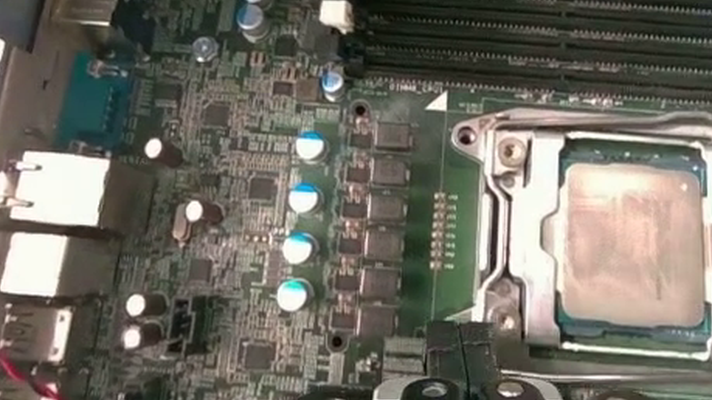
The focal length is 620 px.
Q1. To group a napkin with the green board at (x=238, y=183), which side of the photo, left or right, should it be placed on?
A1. Left.

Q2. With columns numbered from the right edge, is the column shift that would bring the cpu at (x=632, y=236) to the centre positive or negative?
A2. Positive.

